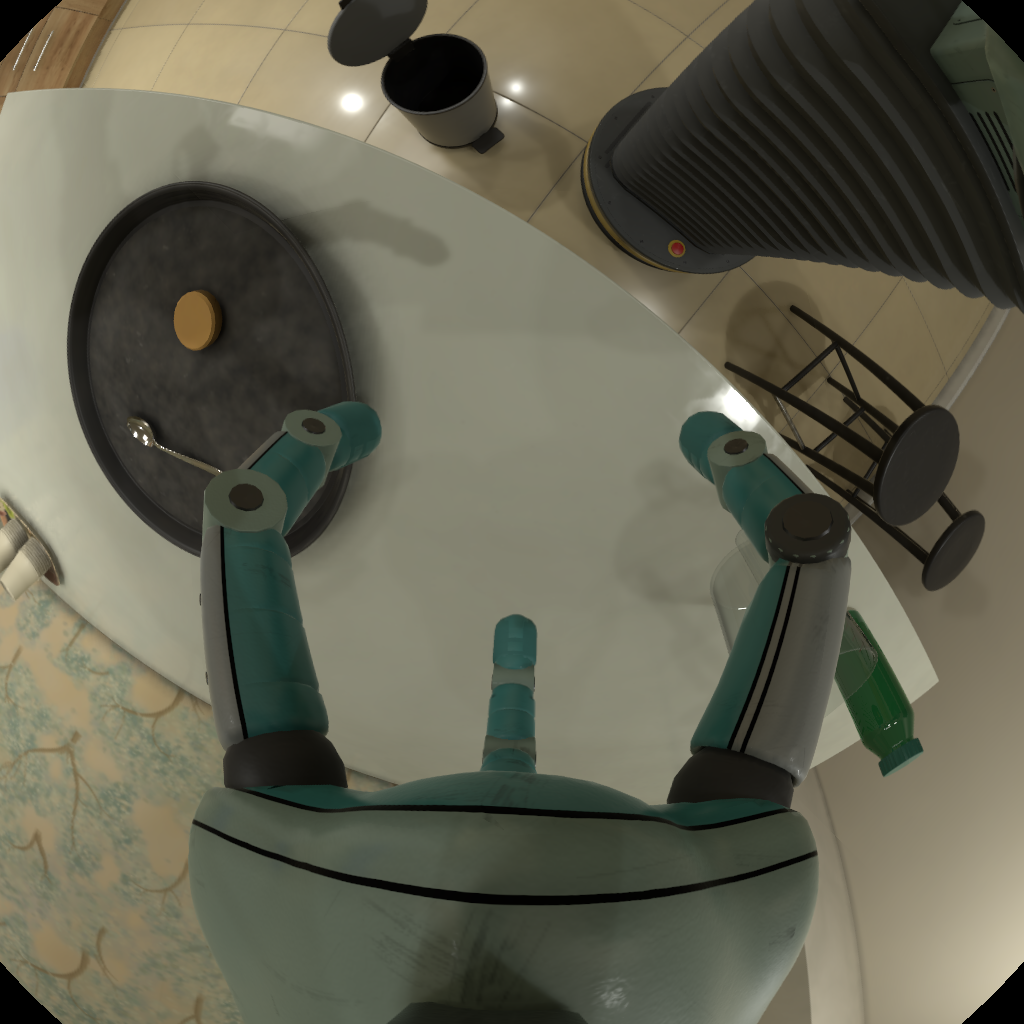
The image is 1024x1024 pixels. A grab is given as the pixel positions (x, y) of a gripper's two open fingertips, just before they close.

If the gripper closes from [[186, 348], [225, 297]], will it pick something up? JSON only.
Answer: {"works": true}

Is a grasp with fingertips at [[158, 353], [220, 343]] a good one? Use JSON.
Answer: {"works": false, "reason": "slips"}

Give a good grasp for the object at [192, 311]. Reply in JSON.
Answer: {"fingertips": [[193, 277], [209, 358]]}

